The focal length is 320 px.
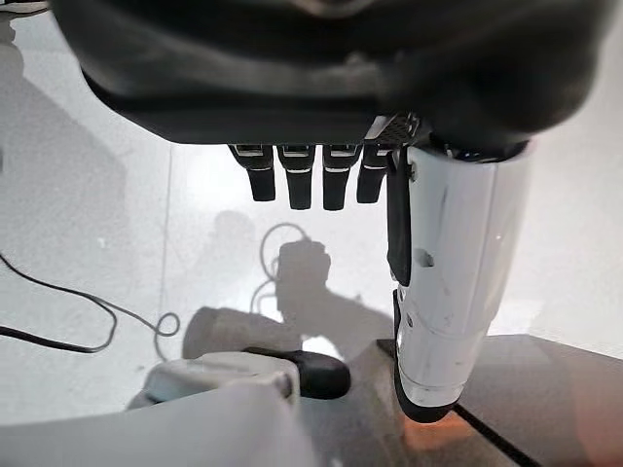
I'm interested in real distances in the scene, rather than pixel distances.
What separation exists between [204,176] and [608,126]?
878 mm

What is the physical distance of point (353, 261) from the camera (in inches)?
22.27

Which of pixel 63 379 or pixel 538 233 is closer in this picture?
pixel 63 379

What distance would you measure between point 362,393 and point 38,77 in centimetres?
86.6

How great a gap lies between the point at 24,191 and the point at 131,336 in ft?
1.10

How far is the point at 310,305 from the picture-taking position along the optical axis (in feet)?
1.76

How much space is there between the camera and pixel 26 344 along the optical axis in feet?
1.59

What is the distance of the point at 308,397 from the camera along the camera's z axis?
0.49m

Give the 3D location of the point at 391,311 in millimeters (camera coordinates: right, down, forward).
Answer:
(121, 141, 543)

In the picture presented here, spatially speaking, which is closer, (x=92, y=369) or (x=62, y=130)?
(x=92, y=369)

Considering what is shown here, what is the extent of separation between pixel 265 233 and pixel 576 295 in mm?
580

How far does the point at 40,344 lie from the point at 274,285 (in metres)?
0.37

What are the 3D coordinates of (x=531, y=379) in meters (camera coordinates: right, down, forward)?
(0.351, 0.251, 0.528)

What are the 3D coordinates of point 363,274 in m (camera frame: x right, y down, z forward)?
(0.075, 0.080, 0.559)

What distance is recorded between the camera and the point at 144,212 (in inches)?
22.19

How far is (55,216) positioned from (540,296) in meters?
0.87

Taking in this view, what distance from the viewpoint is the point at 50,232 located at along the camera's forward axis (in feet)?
1.77

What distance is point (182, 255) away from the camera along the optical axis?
54.5cm

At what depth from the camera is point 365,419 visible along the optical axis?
0.49 meters

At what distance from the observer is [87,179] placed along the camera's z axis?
0.57 m
